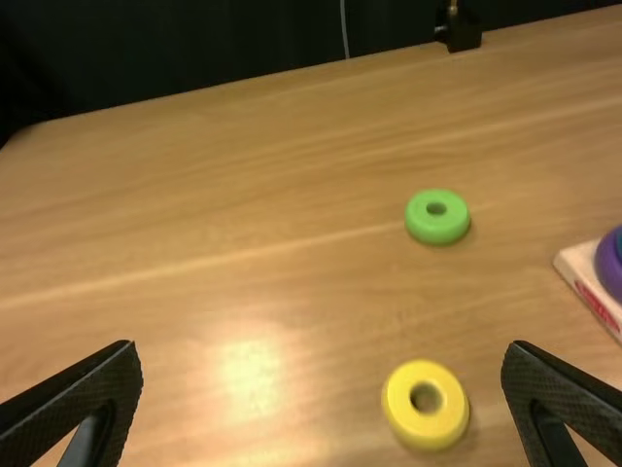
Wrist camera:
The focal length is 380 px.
[request] In this picture, how far from the camera is the spot at (118, 305)? Reply in plain English.
[reply] 319 millimeters or so.
[request] The spot at (515, 53) or the spot at (246, 212), farther from camera? Reply in plain English.
[reply] The spot at (515, 53) is deeper.
[request] Quick one: the spot at (356, 44) nearer the lens than the spot at (268, 448)? Answer yes or no.
[reply] No.
[request] How far apart are the spot at (589, 262) and the spot at (515, 53) in real space, point to point? Reply in plain English.
[reply] approx 378 millimeters
[request] how far the spot at (129, 439) from the spot at (246, 212)
Reply in plain English.
[reply] 208 millimeters
[request] Depth estimate for the spot at (129, 439), please. Reply in plain English.
[reply] Its depth is about 243 millimeters.
[request] Give the depth of the spot at (589, 262) relative to the camera. Reply in plain English.
[reply] The depth is 258 millimeters.
